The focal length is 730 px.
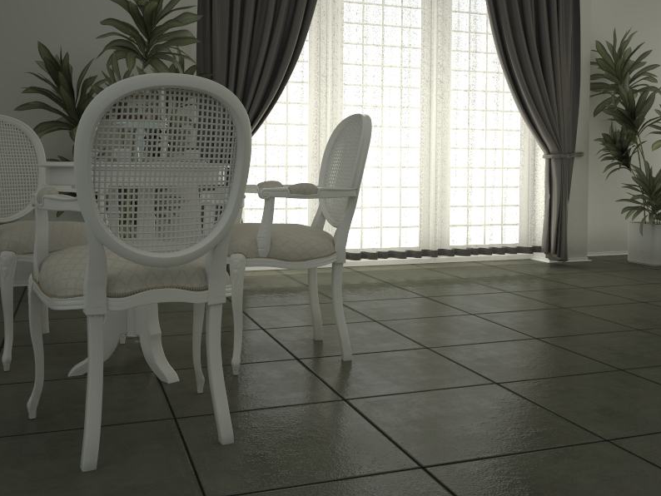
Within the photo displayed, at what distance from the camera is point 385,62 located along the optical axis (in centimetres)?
573

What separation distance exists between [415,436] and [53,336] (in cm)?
205

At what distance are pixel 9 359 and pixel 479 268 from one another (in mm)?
3967

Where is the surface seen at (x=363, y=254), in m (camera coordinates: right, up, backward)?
(0.26, -0.05, -5.87)

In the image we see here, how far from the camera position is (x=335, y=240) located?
3.11 metres

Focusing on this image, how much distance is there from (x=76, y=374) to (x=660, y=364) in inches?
93.4

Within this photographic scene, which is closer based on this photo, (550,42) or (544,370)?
(544,370)

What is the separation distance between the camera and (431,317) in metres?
4.06

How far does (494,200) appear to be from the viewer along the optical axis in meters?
6.20

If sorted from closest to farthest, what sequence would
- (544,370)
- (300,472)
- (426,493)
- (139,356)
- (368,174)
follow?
(426,493), (300,472), (544,370), (139,356), (368,174)

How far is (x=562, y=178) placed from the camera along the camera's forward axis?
237 inches

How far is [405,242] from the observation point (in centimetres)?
586

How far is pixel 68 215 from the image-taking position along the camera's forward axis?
513cm

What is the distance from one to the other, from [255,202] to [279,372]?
2.66 metres

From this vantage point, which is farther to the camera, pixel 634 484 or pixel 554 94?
pixel 554 94

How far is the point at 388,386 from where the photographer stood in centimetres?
279

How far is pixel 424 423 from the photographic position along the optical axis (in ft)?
7.87

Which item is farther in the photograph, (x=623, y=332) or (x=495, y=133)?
(x=495, y=133)

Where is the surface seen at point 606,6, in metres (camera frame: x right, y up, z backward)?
(2.61, 2.29, -6.75)

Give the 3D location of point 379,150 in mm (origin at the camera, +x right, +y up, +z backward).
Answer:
(382, 767, -5717)

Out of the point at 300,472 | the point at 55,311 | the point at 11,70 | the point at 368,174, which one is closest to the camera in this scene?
the point at 300,472

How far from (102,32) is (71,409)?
3334 millimetres

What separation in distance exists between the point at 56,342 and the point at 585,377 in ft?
7.66
